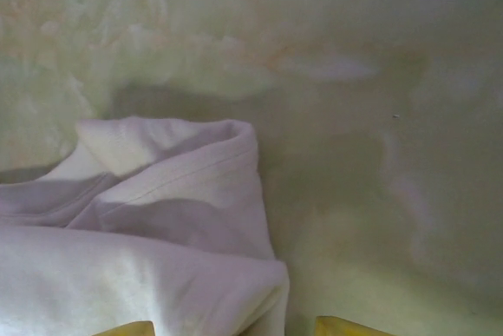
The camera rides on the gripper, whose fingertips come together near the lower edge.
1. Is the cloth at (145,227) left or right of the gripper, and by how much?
left 1.4 inches
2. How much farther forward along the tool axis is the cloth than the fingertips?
1.9 inches
